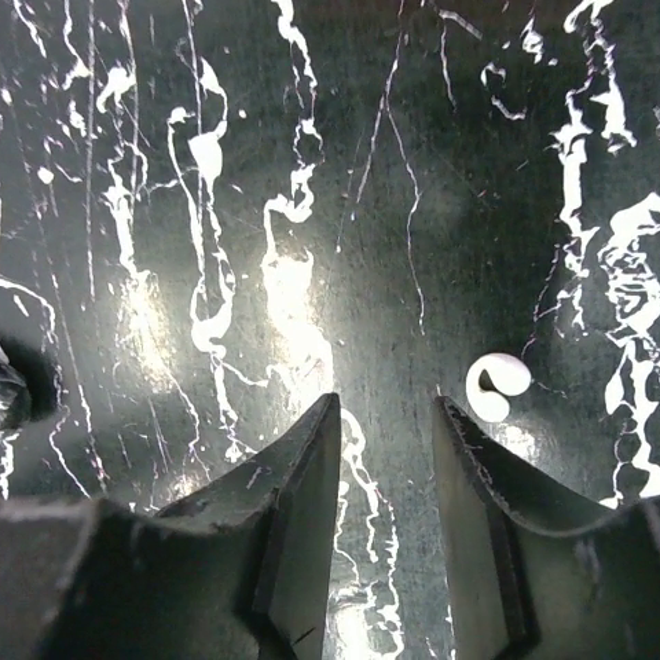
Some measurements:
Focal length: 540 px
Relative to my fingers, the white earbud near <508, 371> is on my right.
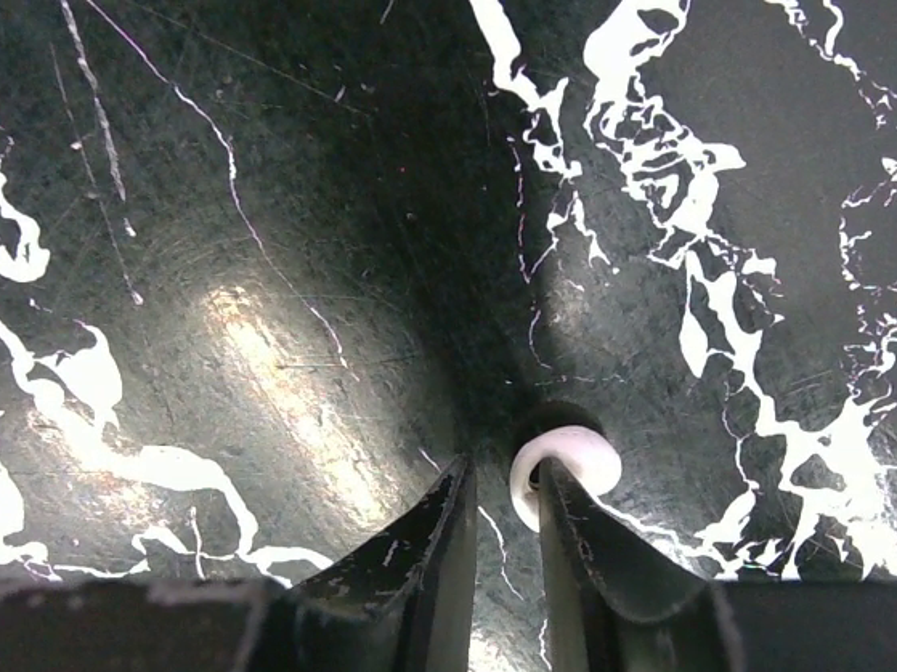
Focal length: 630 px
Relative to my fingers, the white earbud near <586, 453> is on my right.
